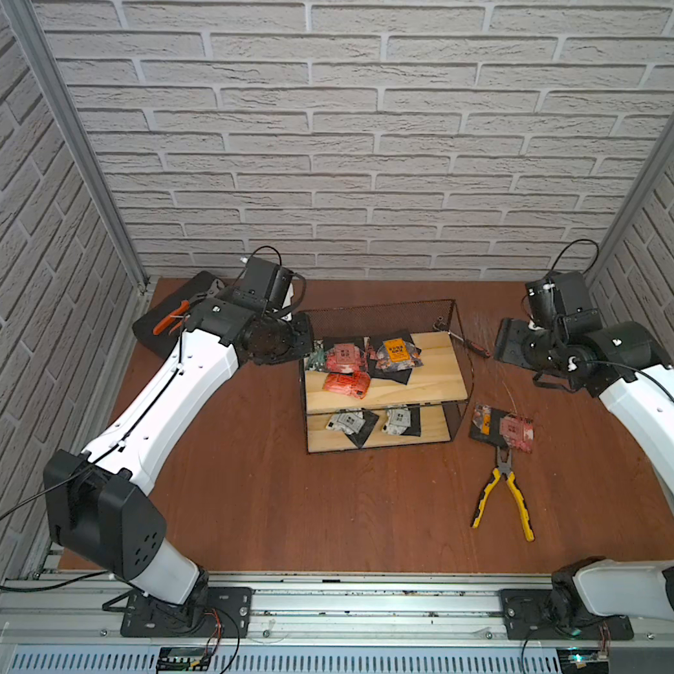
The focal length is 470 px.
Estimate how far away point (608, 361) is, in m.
0.488
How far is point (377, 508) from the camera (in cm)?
86.9
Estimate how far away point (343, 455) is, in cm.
93.2
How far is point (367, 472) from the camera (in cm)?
91.1
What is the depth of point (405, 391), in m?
0.835
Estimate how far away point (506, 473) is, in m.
0.892
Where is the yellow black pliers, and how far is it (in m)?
(503, 455), 0.923 m
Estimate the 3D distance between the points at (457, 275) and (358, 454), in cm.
58.4
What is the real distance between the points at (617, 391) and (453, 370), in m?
0.385
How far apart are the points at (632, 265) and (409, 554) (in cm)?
82.4
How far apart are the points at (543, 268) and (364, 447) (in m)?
0.697
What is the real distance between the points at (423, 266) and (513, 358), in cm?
59.9
